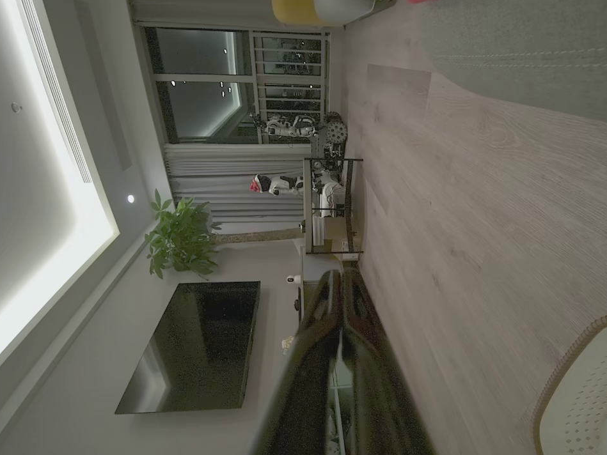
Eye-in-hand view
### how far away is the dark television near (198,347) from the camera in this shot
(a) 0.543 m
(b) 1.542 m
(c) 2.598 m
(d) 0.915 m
(c)

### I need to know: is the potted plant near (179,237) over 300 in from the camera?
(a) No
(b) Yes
(a)

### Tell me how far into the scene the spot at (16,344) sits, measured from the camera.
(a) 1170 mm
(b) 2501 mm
(b)

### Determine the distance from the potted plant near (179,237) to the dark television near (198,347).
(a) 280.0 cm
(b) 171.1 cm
(b)

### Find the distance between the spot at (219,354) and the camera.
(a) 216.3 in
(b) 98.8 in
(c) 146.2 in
(b)

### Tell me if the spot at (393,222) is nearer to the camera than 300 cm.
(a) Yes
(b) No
(a)

